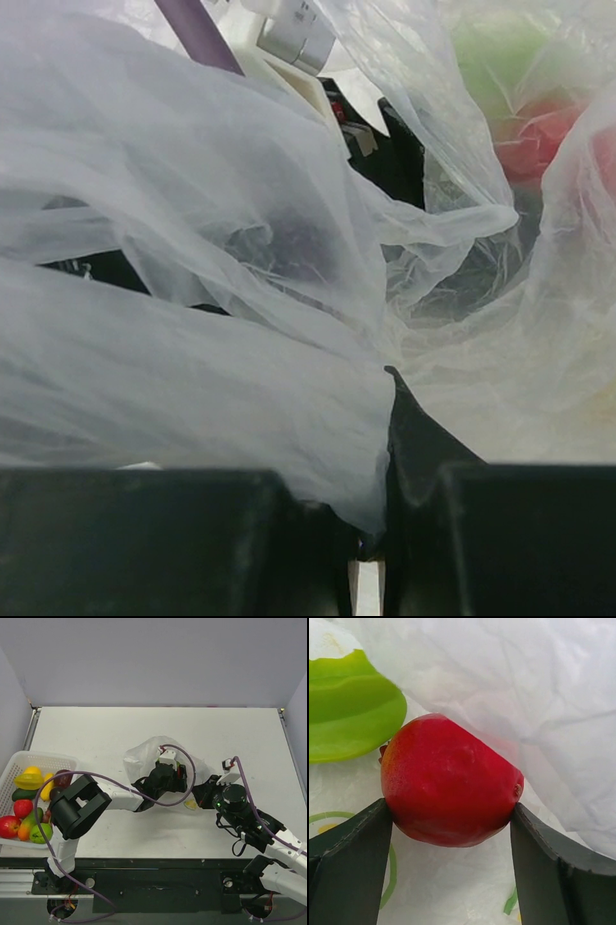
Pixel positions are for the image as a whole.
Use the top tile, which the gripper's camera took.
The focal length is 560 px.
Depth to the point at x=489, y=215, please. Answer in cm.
Looks like 22.4 cm.
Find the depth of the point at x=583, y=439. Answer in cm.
That's 25.7 cm.
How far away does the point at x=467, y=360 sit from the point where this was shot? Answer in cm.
26.7 cm.
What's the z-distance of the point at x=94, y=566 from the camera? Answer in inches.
Roughly 1.2 in.
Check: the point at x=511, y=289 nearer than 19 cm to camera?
no
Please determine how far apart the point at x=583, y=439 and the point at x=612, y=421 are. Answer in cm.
It comes to 1.7 cm.
